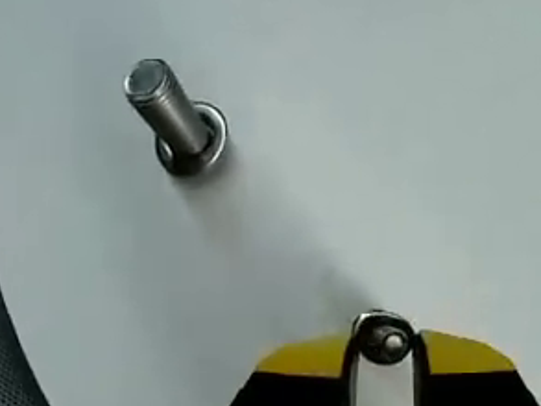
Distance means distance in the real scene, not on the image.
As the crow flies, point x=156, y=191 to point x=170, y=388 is 9.4 cm.
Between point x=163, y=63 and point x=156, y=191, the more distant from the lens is point x=156, y=191.
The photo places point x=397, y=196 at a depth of 17.0 cm.
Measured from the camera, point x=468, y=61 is 18.3 cm away.
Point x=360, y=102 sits 18.5 cm from the camera.
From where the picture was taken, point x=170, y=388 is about 16.3 cm away.
